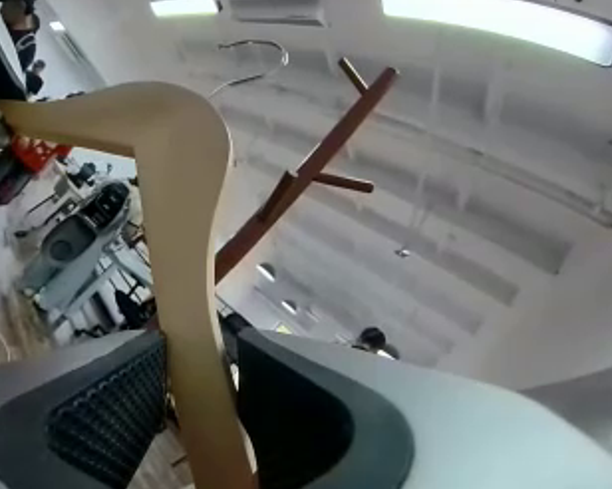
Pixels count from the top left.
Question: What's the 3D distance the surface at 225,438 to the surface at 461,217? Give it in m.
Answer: 3.701 metres

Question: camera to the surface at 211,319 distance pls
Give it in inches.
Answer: 4.2 inches

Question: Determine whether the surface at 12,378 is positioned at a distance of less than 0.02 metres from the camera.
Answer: Nope

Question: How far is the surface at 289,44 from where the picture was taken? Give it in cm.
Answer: 260.1 centimetres

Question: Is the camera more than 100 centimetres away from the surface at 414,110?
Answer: Yep

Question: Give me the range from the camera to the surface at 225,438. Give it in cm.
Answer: 11.1 centimetres

